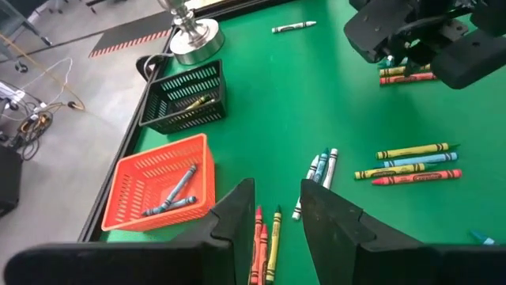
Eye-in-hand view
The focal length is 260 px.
Q1. How far are the tips of the gripper jaws from the orange basket seen at 130,178?
(a) 225 mm
(b) 571 mm
(c) 358 mm
(d) 912 mm
A1. (c) 358 mm

Q2. How far are the tips of the gripper jaws from the yellow-green crayon seen at 274,245?
(a) 109 mm
(b) 422 mm
(c) 215 mm
A2. (c) 215 mm

